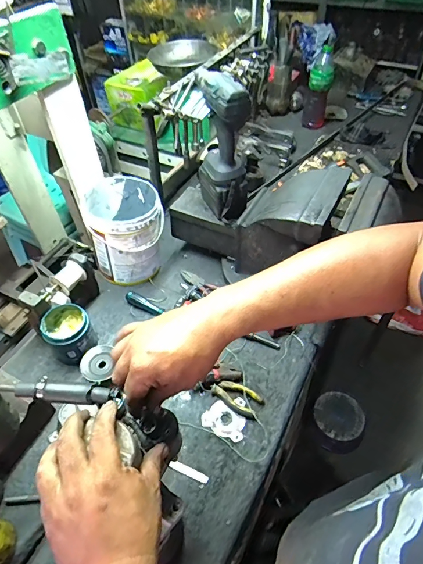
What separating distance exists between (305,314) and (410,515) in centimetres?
18.9

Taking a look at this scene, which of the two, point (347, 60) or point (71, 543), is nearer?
point (71, 543)

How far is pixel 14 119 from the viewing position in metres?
1.03

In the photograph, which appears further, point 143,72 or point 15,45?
point 143,72

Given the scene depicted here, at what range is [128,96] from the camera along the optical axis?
144.9 cm

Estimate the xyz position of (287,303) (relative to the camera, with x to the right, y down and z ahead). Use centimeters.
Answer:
(7.8, 2.2, 38.2)

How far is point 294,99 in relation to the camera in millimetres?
1520

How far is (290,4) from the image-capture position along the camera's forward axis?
226.6 cm

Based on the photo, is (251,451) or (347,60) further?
(347,60)

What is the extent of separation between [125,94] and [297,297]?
1.36m

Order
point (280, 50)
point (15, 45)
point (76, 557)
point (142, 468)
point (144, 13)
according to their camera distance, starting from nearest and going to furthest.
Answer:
point (76, 557)
point (142, 468)
point (15, 45)
point (280, 50)
point (144, 13)

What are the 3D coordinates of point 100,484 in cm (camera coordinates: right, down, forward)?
(-9.6, 17.5, 32.3)

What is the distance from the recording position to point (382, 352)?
4.913 feet

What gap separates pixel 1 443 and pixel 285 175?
1.08m

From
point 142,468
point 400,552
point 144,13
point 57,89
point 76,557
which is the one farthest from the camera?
point 144,13

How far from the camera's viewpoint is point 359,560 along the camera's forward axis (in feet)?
0.95

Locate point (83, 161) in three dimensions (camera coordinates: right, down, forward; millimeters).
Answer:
(-311, -293, 908)

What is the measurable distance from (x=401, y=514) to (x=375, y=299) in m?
0.19

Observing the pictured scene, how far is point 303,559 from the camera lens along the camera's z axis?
0.36 metres

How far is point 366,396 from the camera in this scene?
1618 mm

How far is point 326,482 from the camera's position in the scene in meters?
1.36

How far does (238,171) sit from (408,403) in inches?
52.04

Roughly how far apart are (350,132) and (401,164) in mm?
224
